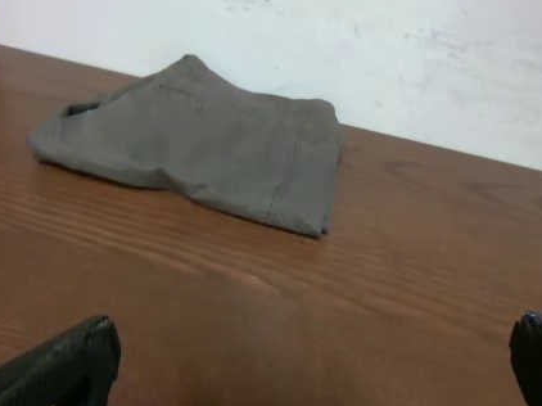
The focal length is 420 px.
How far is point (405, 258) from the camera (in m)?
0.382
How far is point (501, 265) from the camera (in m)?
0.403
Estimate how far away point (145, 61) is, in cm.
58.2
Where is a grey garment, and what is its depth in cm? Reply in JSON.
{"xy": [201, 138], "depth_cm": 41.2}
